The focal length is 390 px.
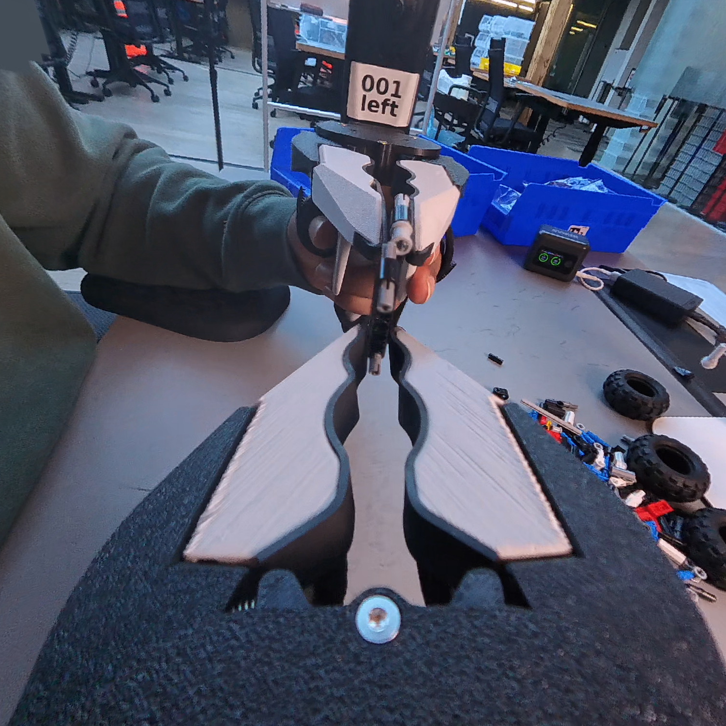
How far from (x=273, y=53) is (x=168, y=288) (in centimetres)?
320.5

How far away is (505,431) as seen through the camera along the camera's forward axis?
8.6 centimetres

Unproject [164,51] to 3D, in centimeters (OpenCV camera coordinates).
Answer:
(-251.9, -398.7, 520.3)

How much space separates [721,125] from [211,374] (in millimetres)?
5903

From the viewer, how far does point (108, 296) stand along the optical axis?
36.4cm

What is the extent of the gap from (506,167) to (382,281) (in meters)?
0.775

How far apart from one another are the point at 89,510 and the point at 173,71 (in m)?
5.998

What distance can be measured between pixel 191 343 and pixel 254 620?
333 millimetres

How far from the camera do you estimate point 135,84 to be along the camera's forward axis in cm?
400.9

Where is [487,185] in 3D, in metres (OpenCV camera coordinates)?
(0.190, -0.268, 0.584)

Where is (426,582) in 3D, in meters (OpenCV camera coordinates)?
(0.037, 0.127, 0.221)

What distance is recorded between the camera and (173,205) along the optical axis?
1.087 feet

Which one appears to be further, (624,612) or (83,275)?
(83,275)

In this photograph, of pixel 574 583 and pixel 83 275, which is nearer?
pixel 574 583

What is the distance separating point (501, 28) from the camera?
15.364 feet

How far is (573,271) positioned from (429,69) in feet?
10.516

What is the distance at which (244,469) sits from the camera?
79mm

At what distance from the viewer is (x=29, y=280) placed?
10.80 inches

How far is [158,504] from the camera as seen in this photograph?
0.073 metres

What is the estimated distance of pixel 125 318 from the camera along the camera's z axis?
0.364 meters
